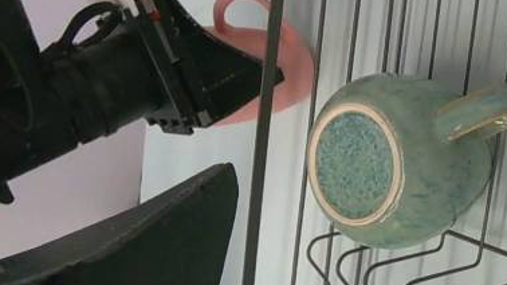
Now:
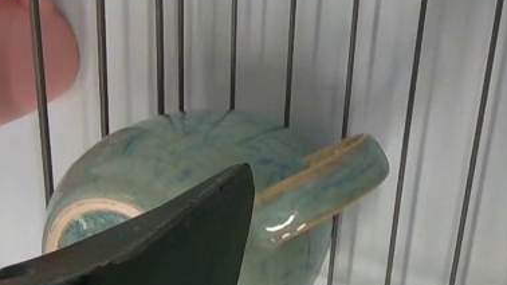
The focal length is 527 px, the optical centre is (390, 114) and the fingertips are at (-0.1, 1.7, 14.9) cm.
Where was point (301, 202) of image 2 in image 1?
[466, 112]
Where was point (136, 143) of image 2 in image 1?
[371, 79]
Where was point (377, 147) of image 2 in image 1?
out of view
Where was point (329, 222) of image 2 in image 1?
[487, 157]
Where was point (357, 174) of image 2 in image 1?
[505, 98]
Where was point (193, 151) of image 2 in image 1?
[404, 84]
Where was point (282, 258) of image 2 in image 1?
[451, 153]
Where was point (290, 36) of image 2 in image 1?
[470, 44]
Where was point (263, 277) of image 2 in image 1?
[438, 160]
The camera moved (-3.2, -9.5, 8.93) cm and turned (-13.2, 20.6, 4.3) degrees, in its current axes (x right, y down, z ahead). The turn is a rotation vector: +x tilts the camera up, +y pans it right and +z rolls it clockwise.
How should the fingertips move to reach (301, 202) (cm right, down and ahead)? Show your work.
Same point in image 1: (466, 112)
Lens distortion: small
With the camera's turn undone = (466, 112) rotated by (13.2, -20.6, -4.3) degrees = (268, -12)
Shift in y = -12 − 202 = -214 px
Pixels from centre = -12 − 114 = -126 px
Depth = (focal length × move down − pixels from centre × move ahead) / shift = (527 × (-9.5) − (-126) × 8.93) / (-214) = (-5006.5 − (-1125.18)) / (-214) = -3881.32 / (-214) = 18.1 cm
Right of the camera = (x − centre x) × depth / focal length = (301 − 390) × 18.1 / 527 = -3.1 cm
Down from the camera = (y − centre y) × depth / focal length = (202 − 114) × 18.1 / 527 = 3.0 cm
From the fingertips = (right, down, depth) − fingertips = (-3.1, 3.0, 18.1) − (-0.1, 1.7, 14.9) = (-3.0, 1.3, 3.2) cm
Between the fingers? no
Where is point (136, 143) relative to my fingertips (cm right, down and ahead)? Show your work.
Same point in image 1: (371, 79)
Lens distortion: small
With the camera's turn undone = (371, 79) rotated by (13.2, -20.6, -4.3) degrees = (155, -47)
Shift in y = -47 − 143 = -190 px
Pixels from centre = -47 − 114 = -161 px
Depth = (focal length × move down − pixels from centre × move ahead) / shift = (527 × (-9.5) − (-161) × 8.93) / (-190) = (-5006.5 − (-1437.73)) / (-190) = -3568.77 / (-190) = 18.8 cm
Right of the camera = (x − centre x) × depth / focal length = (136 − 390) × 18.8 / 527 = -9.1 cm
Down from the camera = (y − centre y) × depth / focal length = (143 − 114) × 18.8 / 527 = 1.0 cm
From the fingertips = (right, down, depth) − fingertips = (-9.1, 1.0, 18.8) − (-0.1, 1.7, 14.9) = (-9.0, -0.7, 3.9) cm
Between the fingers? no
